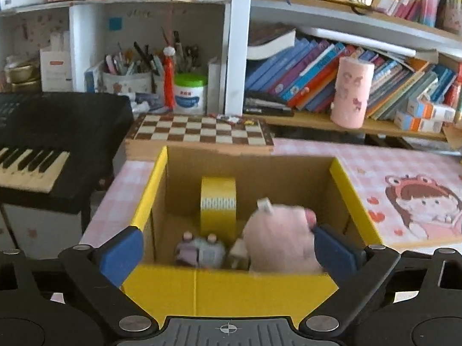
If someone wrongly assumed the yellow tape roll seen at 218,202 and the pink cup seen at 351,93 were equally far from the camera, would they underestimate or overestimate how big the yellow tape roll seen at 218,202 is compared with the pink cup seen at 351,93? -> overestimate
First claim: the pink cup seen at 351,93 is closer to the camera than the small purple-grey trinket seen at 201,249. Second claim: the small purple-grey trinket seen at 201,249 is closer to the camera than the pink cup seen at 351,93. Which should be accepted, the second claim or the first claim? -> the second claim
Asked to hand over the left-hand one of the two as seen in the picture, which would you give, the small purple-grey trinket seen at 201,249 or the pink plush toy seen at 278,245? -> the small purple-grey trinket
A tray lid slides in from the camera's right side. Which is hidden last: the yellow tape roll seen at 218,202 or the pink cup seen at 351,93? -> the yellow tape roll
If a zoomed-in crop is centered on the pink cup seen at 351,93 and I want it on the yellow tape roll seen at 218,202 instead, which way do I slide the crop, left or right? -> left
